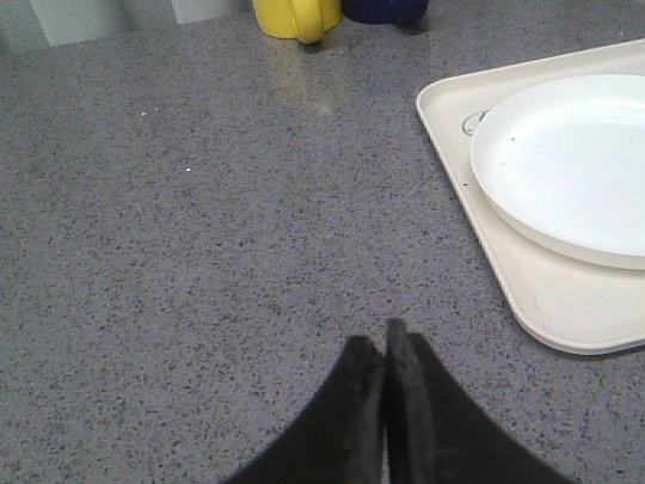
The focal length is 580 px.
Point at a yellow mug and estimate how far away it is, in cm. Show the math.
Pixel: (293, 10)
Edges: (255, 12), (341, 12)
Span in the image = 341 - 255 = 86 px
Actual span ≈ 8.4 cm
Distance = focal length * actual span / span in the image = 580 * 8.4 / 86 = 56.7 cm
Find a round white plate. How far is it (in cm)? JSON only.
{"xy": [622, 171], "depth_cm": 37.1}
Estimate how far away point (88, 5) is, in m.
0.61
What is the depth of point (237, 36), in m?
0.59
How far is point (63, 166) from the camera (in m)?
0.45
